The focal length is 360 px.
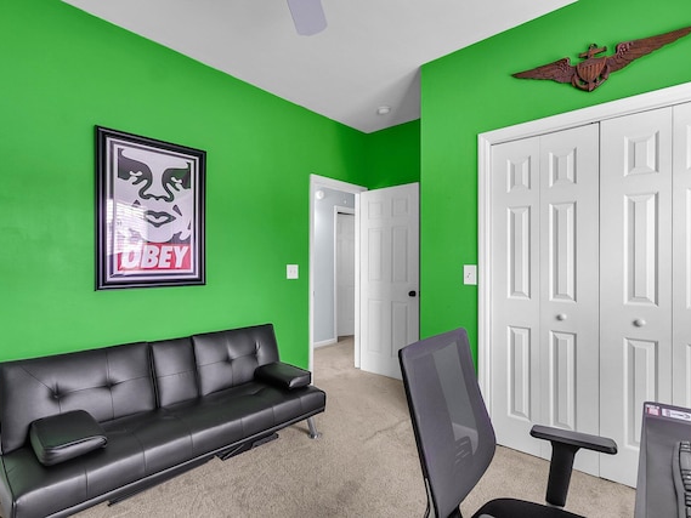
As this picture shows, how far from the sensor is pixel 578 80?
7.15ft

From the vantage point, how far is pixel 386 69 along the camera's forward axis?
2.92 meters

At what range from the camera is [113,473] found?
63.4 inches

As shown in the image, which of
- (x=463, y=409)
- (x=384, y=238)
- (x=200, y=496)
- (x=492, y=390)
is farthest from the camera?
(x=384, y=238)

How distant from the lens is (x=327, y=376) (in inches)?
158

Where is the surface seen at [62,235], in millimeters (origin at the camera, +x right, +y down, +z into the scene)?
(-1684, -137, 2128)

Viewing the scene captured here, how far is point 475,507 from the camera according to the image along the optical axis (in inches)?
72.2

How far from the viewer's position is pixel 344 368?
4.36 meters

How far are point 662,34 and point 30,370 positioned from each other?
3.72 meters

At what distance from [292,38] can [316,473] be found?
2.82 m

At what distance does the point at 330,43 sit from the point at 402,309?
2.61m

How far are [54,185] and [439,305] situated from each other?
104 inches

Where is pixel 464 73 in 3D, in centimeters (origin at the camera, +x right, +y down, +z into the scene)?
(86, -135, 266)

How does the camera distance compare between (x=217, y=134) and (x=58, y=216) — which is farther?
(x=217, y=134)

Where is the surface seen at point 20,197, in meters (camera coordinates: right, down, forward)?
(-1.81, -0.34, 1.98)

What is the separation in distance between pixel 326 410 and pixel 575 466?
1764 millimetres

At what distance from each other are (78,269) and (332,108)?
104 inches

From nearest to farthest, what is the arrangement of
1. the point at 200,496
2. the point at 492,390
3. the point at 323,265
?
1. the point at 200,496
2. the point at 492,390
3. the point at 323,265

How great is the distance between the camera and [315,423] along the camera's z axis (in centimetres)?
277

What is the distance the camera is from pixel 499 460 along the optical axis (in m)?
2.30

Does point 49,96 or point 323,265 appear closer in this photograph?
point 49,96

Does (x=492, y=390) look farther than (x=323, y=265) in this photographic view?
No

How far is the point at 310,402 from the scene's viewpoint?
246 cm
